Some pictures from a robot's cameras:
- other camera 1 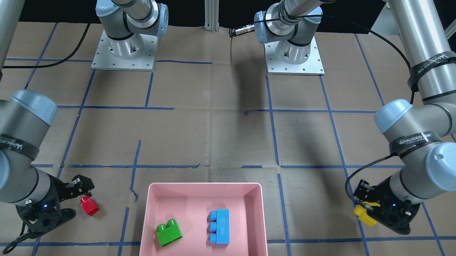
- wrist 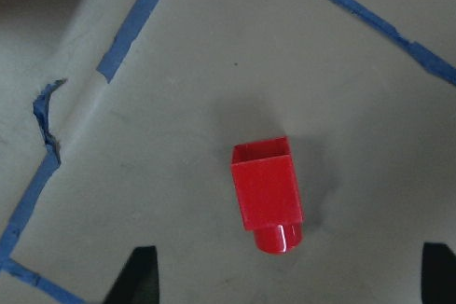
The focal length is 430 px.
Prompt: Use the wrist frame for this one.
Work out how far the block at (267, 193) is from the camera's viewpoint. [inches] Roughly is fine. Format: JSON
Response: {"answer_in": 9}

